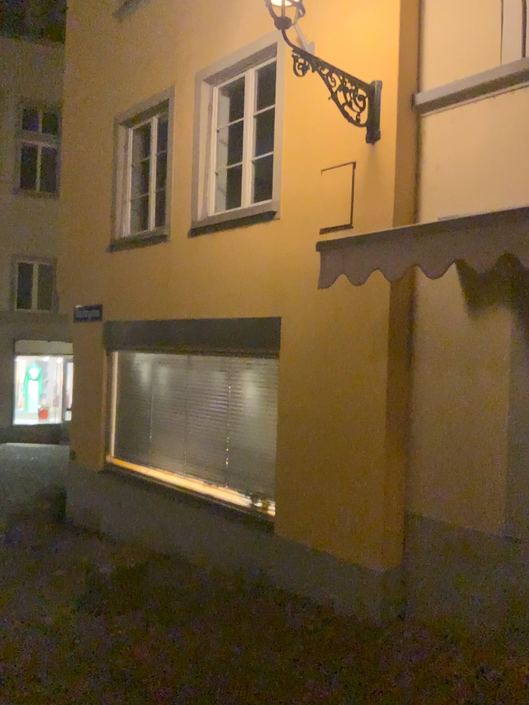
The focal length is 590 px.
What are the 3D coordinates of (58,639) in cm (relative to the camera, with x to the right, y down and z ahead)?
(-140, 201, 404)

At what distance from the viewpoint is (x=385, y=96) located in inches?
173

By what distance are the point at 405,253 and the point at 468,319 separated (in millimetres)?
1685

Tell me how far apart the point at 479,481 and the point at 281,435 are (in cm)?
164

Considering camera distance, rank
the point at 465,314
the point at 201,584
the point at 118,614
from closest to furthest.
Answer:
the point at 465,314 → the point at 118,614 → the point at 201,584

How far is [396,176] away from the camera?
4316mm

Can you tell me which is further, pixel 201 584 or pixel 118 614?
pixel 201 584

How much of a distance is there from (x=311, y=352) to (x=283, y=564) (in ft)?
5.86

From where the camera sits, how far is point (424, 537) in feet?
13.9

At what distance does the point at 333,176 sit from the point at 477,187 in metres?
1.12

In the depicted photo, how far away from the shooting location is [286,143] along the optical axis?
16.1 feet

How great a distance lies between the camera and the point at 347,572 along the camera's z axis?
4.47m

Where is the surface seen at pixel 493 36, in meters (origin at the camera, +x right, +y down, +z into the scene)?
(1.56, -2.09, 4.01)

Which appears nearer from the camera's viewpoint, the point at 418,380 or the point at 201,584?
the point at 418,380

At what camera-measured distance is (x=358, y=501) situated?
438 centimetres

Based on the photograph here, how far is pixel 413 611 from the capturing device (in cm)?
423

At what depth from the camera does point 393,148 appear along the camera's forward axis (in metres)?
4.34

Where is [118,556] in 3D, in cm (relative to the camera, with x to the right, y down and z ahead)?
(-116, 169, 473)

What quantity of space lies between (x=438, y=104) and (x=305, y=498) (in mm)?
3124

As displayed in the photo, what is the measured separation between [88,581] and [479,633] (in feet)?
9.41

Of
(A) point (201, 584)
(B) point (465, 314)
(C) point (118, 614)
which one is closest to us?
(B) point (465, 314)

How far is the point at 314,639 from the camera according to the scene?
4016 mm
